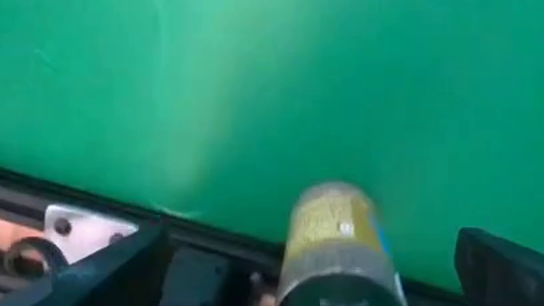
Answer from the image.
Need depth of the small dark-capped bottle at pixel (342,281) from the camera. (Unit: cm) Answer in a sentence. The camera is separated from the small dark-capped bottle at pixel (342,281) by 13.3 cm.
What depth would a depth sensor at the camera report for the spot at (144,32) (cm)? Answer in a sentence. The camera is separated from the spot at (144,32) by 20.8 cm.
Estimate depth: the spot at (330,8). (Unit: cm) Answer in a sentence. The camera sees the spot at (330,8) at a depth of 19.7 cm.
